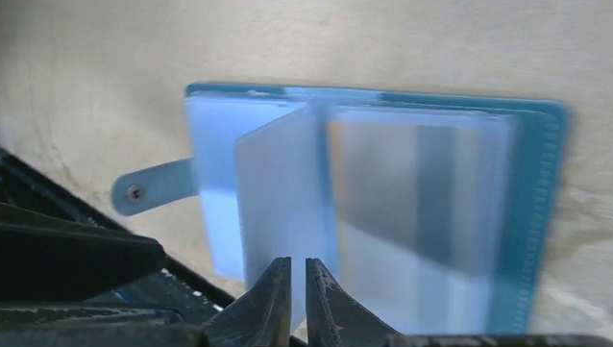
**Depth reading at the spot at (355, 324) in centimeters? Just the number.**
8.3

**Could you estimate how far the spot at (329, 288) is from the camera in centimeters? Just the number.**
10.6

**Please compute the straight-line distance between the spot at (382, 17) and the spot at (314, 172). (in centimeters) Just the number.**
6.5

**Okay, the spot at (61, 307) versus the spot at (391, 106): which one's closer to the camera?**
spot at (61, 307)

